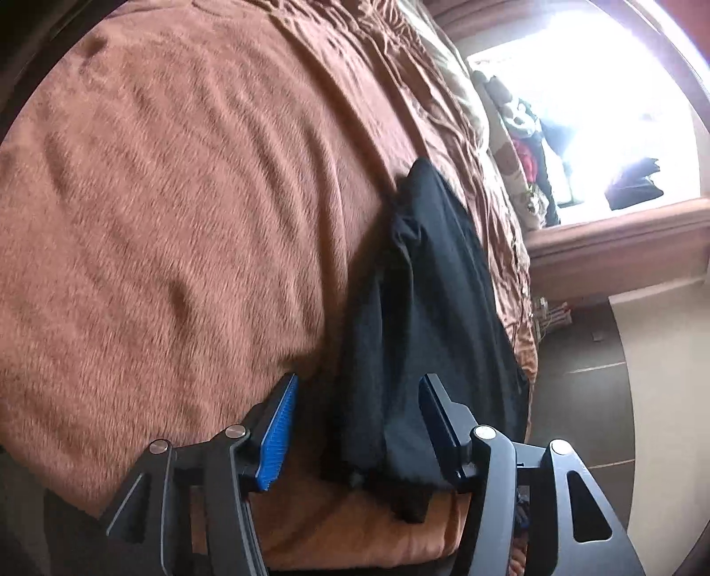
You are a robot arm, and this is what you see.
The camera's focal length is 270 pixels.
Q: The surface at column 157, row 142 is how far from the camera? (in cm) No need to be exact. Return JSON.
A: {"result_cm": 7}
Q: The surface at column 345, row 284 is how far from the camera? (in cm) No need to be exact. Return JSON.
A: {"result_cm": 14}
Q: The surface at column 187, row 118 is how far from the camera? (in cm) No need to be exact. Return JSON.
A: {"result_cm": 8}
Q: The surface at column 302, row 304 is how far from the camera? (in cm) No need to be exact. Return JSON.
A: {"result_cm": 12}
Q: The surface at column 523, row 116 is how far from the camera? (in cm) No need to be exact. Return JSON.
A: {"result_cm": 112}
